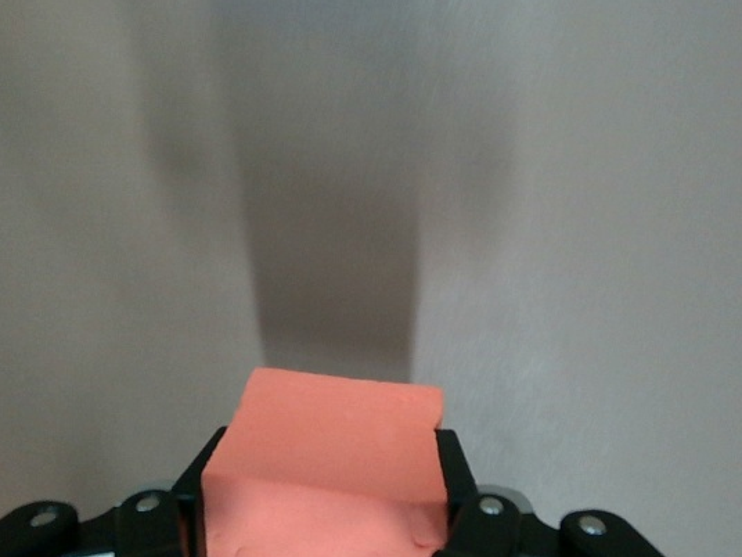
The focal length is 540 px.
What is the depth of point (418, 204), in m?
0.216
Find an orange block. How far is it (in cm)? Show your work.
Position in the image: (324, 485)
Edges: (204, 482), (443, 482)
Span in pixels = 443 - 204 = 239 px
Physical span ≈ 5.5 cm
Depth = focal length * physical span / span in pixels = 540 * 5.5 / 239 = 12.4 cm
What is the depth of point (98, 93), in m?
0.221
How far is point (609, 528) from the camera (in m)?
0.104
